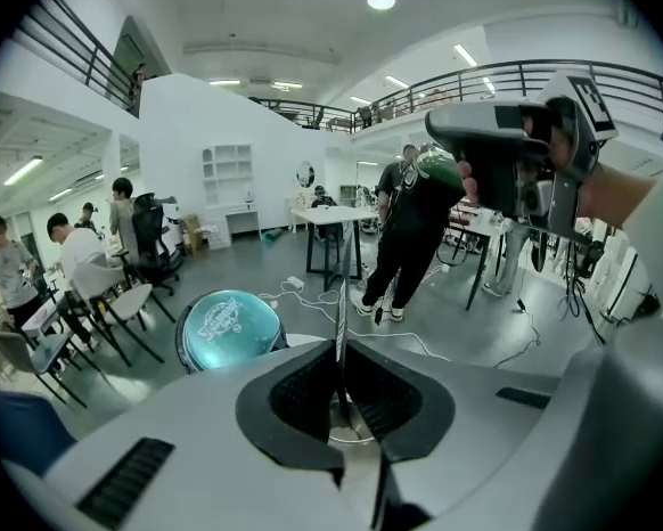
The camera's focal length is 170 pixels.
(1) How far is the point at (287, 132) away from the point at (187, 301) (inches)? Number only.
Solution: 162.1
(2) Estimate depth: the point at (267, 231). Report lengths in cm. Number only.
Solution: 388.6
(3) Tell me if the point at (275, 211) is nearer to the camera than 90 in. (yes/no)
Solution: no
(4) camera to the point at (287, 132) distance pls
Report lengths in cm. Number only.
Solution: 349.7
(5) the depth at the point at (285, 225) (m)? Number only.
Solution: 4.406
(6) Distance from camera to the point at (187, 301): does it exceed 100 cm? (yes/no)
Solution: yes
